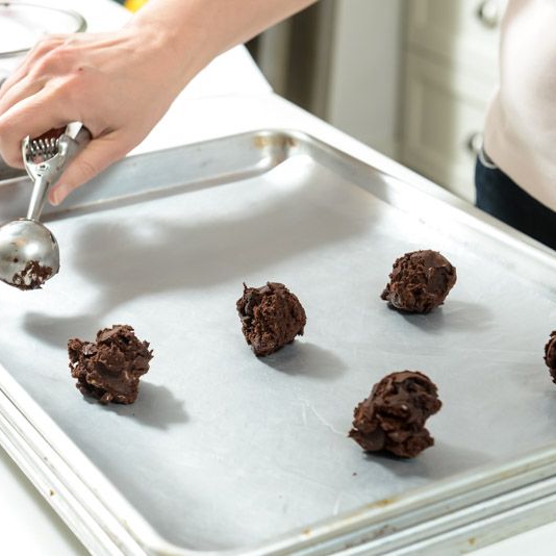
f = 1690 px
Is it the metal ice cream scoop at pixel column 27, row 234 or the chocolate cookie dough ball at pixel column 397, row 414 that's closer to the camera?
chocolate cookie dough ball
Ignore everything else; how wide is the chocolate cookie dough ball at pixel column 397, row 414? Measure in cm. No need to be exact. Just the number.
5
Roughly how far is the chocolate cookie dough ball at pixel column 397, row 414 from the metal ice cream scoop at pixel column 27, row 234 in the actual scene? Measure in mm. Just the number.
308
